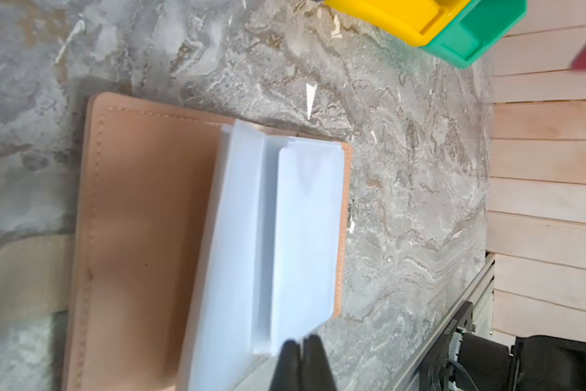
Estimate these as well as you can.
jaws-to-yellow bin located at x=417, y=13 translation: Right: 2.8 inches, then up: 2.4 inches, then forward: 6.5 inches.
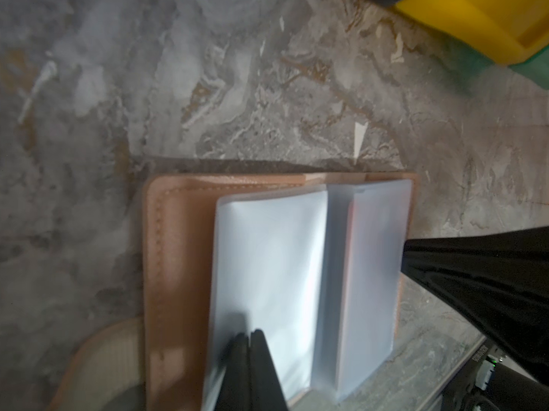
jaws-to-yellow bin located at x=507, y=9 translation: Right: 4.0 inches, then up: 4.1 inches, then forward: 2.4 inches.
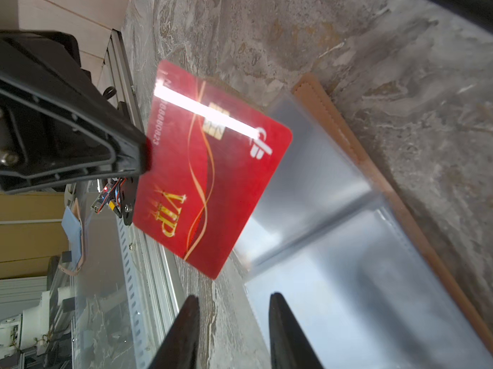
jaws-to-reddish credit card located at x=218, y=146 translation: Left: 0.3 inches, then up: 2.2 inches, then forward: 0.9 inches.
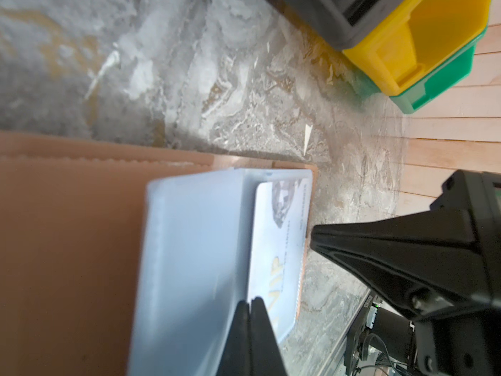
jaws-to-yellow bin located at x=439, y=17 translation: Right: 5.5 inches, then up: 4.1 inches, then forward: 5.5 inches.
